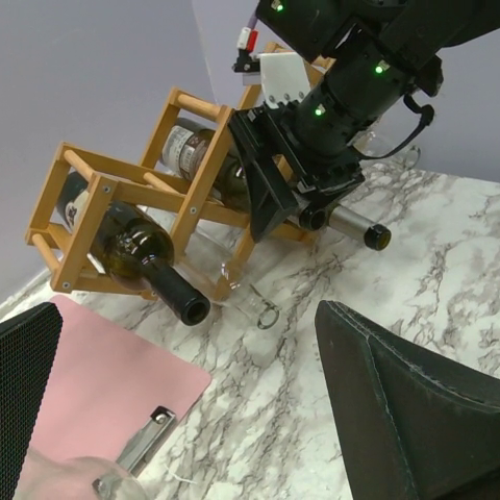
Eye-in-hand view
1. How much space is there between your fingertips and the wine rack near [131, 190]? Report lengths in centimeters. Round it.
32
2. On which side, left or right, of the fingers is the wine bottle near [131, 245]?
left
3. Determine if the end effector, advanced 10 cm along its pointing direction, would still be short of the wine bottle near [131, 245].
Yes
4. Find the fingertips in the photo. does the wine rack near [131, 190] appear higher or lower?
Higher
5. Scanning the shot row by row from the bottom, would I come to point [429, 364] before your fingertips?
Yes
